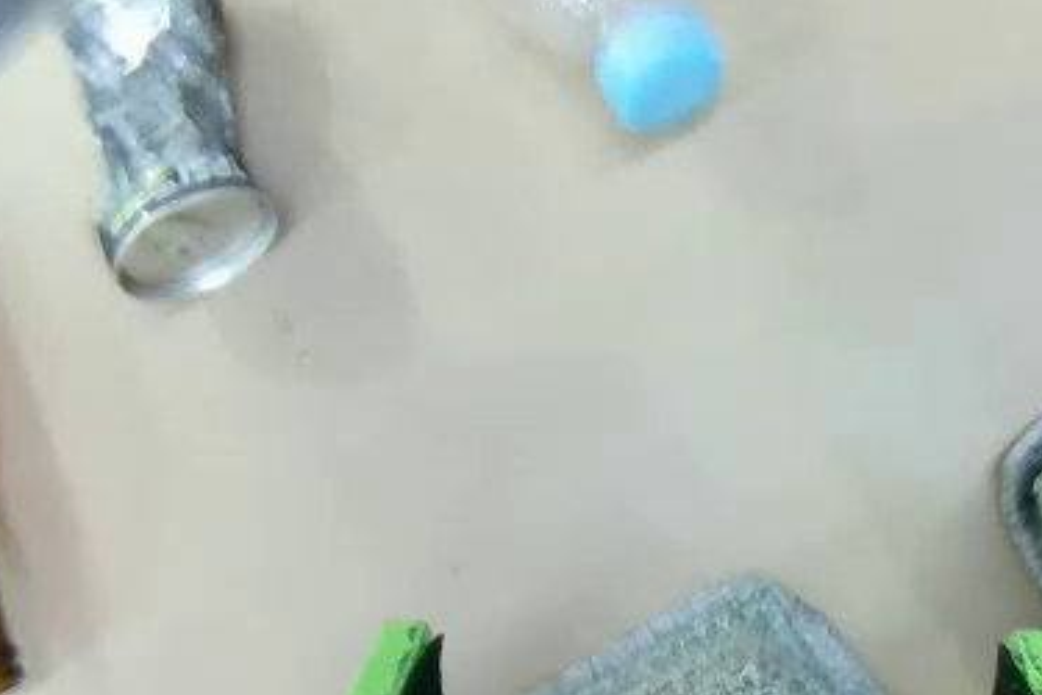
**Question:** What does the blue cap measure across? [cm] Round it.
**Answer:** 3 cm.

